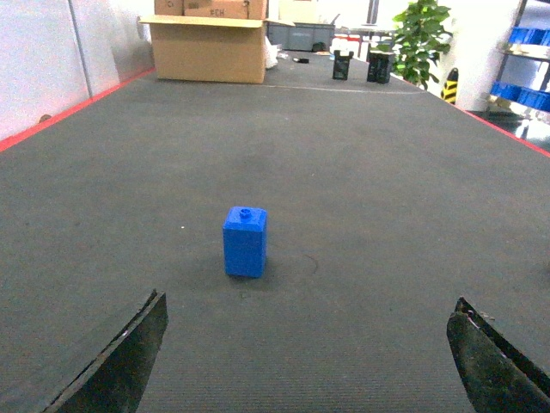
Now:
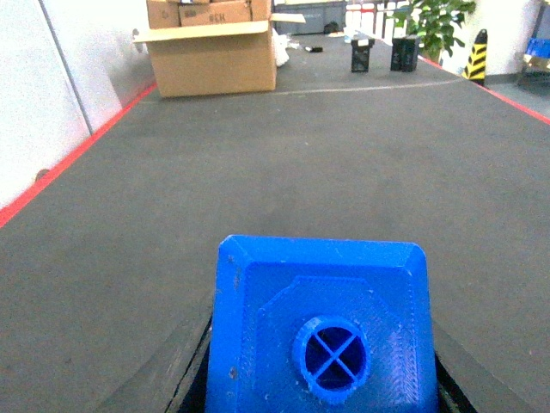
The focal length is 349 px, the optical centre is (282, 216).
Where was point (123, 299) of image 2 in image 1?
[123, 194]
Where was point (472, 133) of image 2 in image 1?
[426, 125]
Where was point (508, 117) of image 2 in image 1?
[458, 118]
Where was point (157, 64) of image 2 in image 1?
[157, 46]
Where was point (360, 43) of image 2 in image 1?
[342, 54]
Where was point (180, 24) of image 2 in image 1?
[183, 14]
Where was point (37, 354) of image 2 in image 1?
[52, 218]
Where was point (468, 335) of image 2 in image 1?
[396, 228]
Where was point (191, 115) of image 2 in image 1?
[184, 93]
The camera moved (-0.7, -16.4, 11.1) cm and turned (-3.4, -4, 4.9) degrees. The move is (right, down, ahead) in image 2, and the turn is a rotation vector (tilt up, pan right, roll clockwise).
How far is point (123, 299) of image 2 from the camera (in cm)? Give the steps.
Match in image 1: (123, 194)
Lens distortion: small
Corrected for the turn = (123, 194) rotated by (3.4, 4, -4.9) degrees = (149, 186)
Parallax in y = 186 − 299 = -113 px
Pixels from centre = 186 − 216 = -30 px
Depth = (focal length × move down − pixels from centre × move ahead) ÷ parallax = (349 × (-16.4) − (-30) × 11.1) ÷ (-113) = (-5723.6 − (-333)) ÷ (-113) = -5390.6 ÷ (-113) = 47.7 cm
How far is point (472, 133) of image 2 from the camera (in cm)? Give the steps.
Match in image 1: (426, 125)
Lens distortion: small
Corrected for the turn = (426, 125) rotated by (3.4, 4, -4.9) degrees = (449, 85)
Parallax in y = 85 − 133 = -48 px
Pixels from centre = 85 − 216 = -131 px
Depth = (focal length × move down − pixels from centre × move ahead) ÷ parallax = (349 × (-16.4) − (-131) × 11.1) ÷ (-48) = (-5723.6 − (-1454.1)) ÷ (-48) = -4269.5 ÷ (-48) = 88.9 cm
